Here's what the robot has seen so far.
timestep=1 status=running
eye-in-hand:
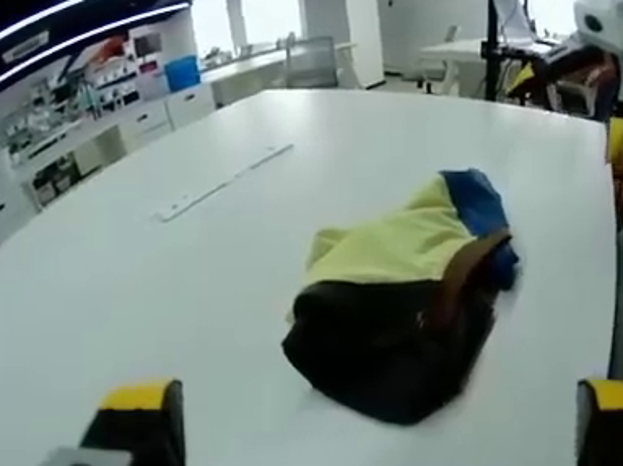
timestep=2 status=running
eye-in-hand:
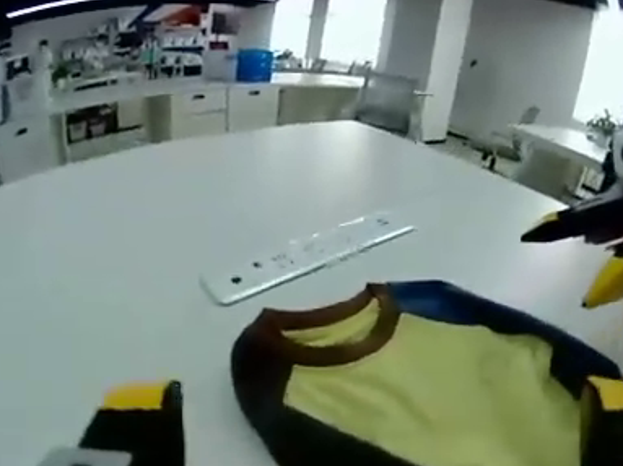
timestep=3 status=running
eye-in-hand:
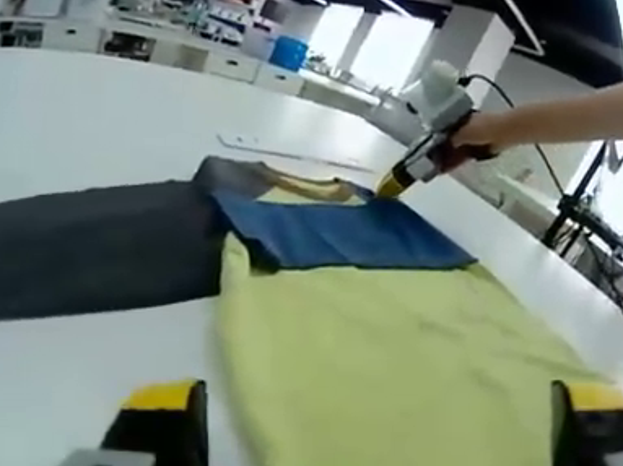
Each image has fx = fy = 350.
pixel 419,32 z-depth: 493.2 cm
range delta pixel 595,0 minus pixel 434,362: 163.8 cm
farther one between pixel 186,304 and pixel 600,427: Pixel 186,304
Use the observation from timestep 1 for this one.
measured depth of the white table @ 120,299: 37.6 cm
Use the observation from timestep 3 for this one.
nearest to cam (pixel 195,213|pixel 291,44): Pixel 195,213
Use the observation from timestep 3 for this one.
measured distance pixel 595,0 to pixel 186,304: 396.8 cm
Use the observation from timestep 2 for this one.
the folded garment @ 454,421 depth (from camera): 19.9 cm
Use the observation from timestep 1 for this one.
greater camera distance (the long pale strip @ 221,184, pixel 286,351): The long pale strip @ 221,184
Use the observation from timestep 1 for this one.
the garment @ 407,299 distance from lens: 22.4 cm
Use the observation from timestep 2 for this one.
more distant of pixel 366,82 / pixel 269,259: Pixel 366,82
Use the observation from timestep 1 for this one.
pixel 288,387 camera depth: 24.3 cm
